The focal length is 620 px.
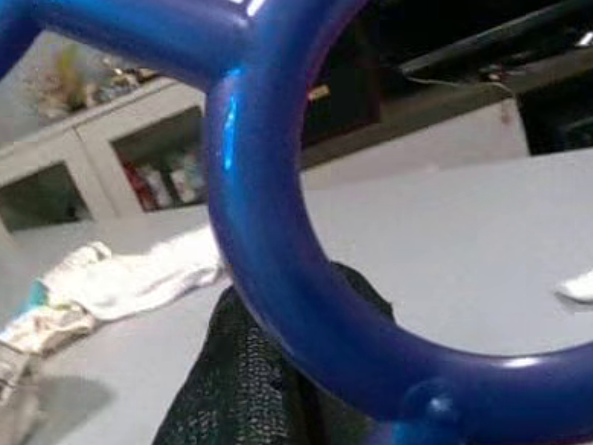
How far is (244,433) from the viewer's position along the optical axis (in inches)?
2.39

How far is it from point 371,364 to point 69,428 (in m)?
0.518

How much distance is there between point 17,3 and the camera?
0.056m

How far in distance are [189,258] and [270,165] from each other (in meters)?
0.691

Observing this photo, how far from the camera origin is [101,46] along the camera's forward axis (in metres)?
0.059

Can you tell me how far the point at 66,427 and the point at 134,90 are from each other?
3.375 ft

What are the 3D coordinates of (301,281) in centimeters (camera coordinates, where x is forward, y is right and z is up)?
(5.8, 0.0, -0.6)

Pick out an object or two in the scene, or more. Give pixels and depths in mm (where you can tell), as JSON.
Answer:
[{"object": "white glass-door cabinet", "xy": [80, 180]}, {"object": "white cloth", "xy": [142, 276], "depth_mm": 717}, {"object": "pale grey bench", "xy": [538, 392]}, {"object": "glossy blue plastic hanger", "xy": [264, 255]}]

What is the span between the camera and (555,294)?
45.1 centimetres

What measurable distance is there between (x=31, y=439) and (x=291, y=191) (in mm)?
537

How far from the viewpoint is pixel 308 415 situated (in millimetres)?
67

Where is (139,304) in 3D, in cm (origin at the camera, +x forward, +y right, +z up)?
(69.0, -18.1, -9.4)

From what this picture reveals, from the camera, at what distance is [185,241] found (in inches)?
30.44

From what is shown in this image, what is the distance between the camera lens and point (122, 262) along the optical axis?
2.438ft

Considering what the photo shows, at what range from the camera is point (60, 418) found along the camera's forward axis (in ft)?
1.728
